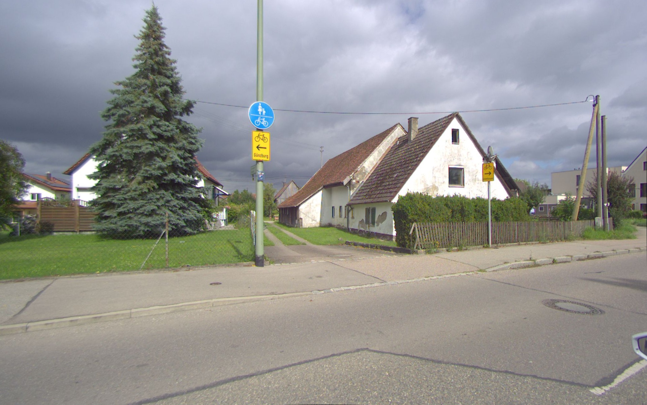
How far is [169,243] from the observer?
14.1 metres

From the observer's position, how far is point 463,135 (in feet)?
67.0

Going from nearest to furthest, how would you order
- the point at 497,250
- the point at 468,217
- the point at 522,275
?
the point at 522,275
the point at 497,250
the point at 468,217

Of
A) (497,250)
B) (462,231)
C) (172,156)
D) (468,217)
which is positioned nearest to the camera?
(497,250)

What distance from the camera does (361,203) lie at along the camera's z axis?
77.3 feet

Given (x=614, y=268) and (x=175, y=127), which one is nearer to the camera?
(x=614, y=268)

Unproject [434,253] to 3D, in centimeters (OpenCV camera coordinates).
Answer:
(319, 136, 979)

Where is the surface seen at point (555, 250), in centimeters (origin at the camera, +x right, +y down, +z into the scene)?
(707, 136, 1020)

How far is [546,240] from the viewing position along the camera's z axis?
13769 mm

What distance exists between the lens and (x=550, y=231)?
14244 mm

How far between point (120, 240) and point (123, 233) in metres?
4.59

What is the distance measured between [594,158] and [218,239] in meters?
22.5

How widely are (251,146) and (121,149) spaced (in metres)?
12.8

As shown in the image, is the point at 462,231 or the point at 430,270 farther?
the point at 462,231

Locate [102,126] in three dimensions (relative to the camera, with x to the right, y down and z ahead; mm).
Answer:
(-12167, -4095, 18051)

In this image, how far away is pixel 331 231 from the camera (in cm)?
2482

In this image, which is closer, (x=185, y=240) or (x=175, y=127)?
(x=185, y=240)

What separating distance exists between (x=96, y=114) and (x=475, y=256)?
19.5m

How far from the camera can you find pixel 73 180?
23.4 m

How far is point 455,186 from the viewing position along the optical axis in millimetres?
20100

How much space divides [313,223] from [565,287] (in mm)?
25299

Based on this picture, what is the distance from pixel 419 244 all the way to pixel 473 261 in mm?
4193

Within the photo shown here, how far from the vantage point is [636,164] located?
58.9m
